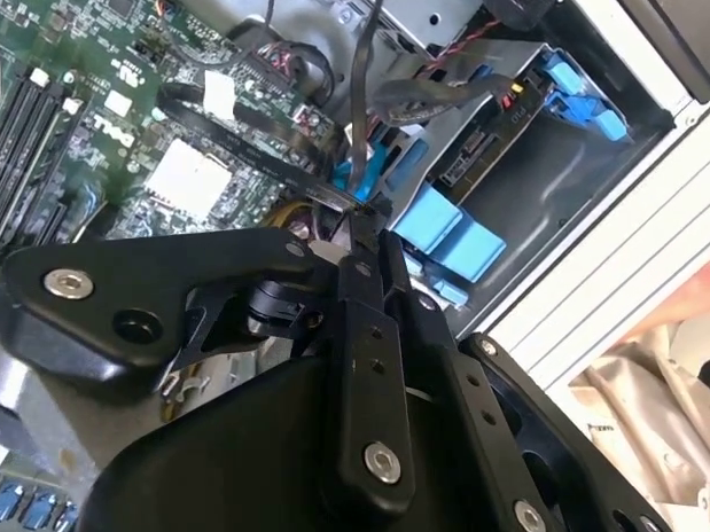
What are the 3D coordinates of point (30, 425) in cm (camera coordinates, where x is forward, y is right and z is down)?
(6.4, -4.7, 2.3)

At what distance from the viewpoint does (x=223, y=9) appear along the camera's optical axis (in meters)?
0.282

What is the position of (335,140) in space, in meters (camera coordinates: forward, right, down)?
(0.311, -0.013, -0.086)

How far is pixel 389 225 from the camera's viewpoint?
20.9cm

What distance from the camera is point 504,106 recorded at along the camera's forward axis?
0.188 meters

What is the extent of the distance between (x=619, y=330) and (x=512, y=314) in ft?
0.440

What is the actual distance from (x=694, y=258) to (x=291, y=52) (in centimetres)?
43.4

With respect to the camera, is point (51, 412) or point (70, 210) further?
point (70, 210)

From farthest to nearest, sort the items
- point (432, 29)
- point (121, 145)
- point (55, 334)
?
1. point (121, 145)
2. point (432, 29)
3. point (55, 334)

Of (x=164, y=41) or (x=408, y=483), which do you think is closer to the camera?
(x=408, y=483)

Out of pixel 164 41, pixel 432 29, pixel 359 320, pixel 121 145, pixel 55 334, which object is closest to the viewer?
pixel 55 334

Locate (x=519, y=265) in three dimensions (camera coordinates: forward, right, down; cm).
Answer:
(22.8, 8.2, 0.0)

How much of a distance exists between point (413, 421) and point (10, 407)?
0.065m

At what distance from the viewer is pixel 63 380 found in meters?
0.065

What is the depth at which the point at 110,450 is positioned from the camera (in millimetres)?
61

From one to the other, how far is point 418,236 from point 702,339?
913 mm

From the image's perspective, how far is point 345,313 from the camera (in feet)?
0.307

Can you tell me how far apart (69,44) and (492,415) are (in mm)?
315

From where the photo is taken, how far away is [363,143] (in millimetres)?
218

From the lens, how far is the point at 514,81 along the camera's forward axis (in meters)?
0.184

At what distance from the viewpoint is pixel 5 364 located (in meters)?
0.064

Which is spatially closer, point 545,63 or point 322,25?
point 545,63

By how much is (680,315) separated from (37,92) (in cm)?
67.4
